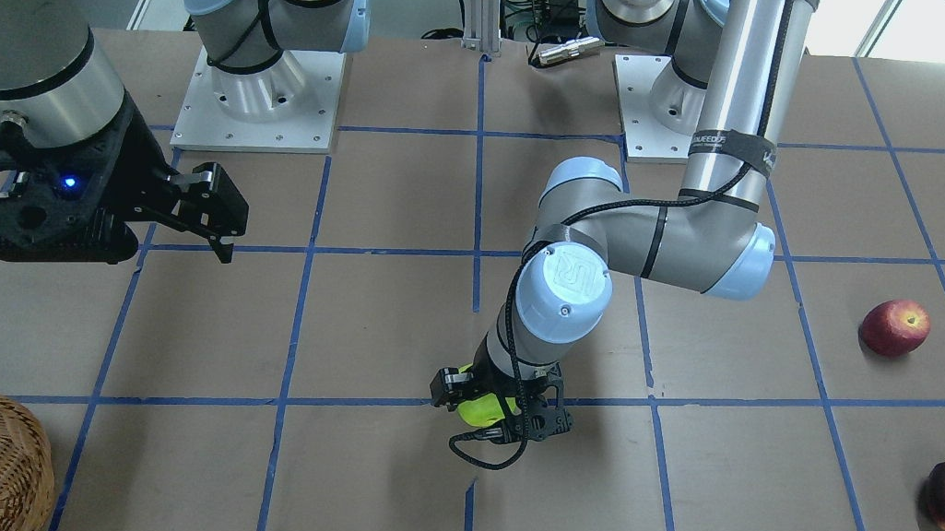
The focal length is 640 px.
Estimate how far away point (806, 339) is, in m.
0.924
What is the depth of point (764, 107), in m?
0.566
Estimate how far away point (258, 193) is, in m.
1.009
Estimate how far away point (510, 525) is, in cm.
77.5
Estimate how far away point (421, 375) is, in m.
0.869
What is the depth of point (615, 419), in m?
0.848
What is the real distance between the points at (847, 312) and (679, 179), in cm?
33.1
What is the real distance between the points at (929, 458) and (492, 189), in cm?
72.4
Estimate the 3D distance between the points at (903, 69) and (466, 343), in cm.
100.1
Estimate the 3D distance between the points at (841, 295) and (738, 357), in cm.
20.3
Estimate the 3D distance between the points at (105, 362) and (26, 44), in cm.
64.4
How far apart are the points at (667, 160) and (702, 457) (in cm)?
50.5
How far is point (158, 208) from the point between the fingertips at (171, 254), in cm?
8.8
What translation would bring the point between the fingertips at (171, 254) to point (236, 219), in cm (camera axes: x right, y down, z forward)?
7.8, -2.3, -4.9
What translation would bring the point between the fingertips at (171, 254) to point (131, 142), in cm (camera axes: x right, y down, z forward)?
4.9, -6.1, -13.5
